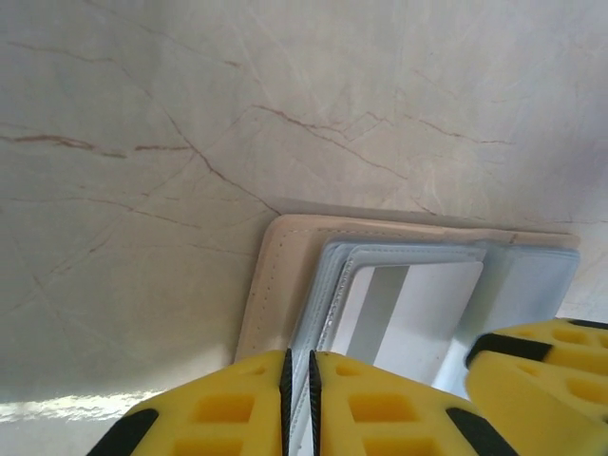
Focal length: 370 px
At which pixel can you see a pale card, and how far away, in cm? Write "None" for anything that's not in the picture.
[418, 304], 11 centimeters
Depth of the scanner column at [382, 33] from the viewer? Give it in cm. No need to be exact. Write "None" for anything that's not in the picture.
None
